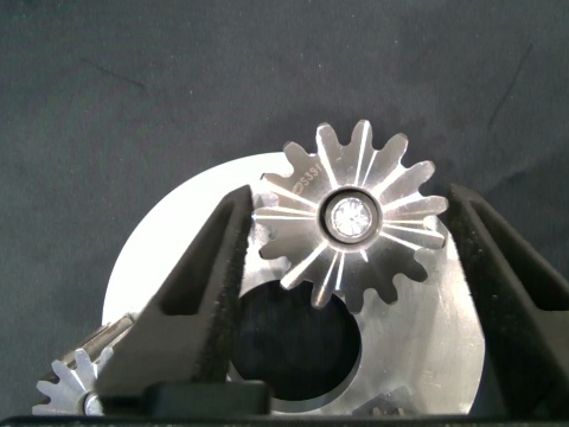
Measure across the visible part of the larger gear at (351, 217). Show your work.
True size ≈ 5.0 cm
Opposite edges: (254, 217), (435, 217)
Size in pixels = 435 - 254 = 181 px
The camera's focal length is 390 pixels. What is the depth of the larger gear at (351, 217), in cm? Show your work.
Distance = focal length · true size / size in pixels = 390 · 5.0 / 181 = 10.8 cm
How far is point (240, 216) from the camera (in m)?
0.10
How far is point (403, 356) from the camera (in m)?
0.13
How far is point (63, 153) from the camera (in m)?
0.14
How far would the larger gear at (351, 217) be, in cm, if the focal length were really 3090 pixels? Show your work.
Distance = focal length · true size / size in pixels = 3090 · 5.0 / 181 = 85.4 cm
